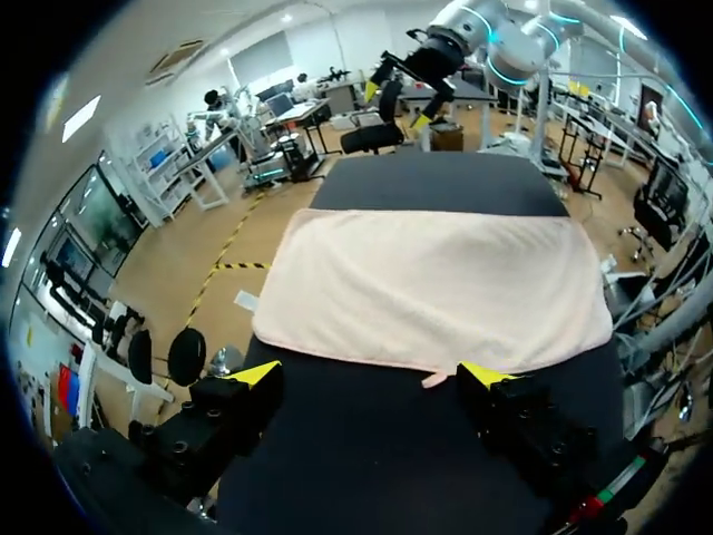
Point (x=267, y=318) lies at roughly 15.6 inches from the camera.
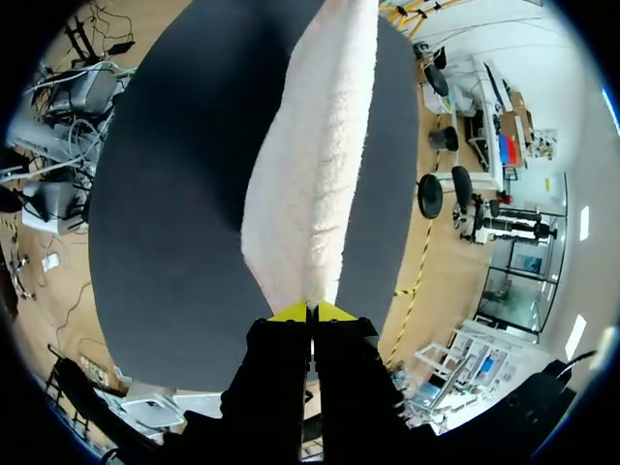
Point (x=249, y=80) lies at roughly 10.6 inches from the camera.
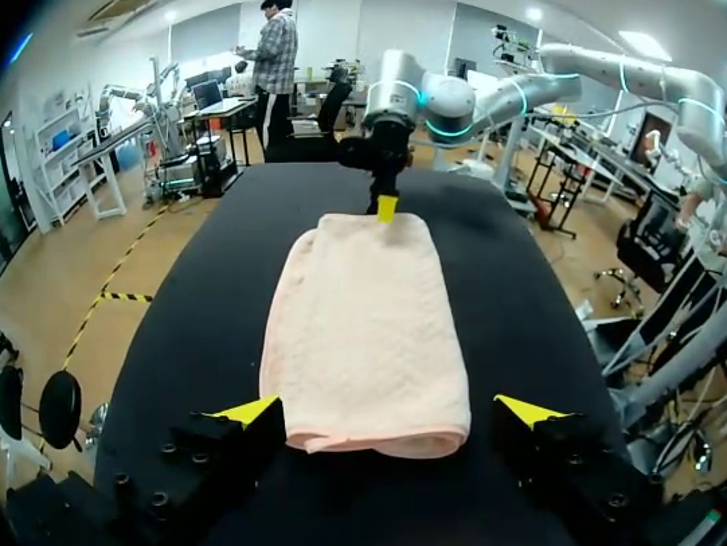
The towel @ (x=366, y=323) lies at roughly 11.9 inches from the camera.
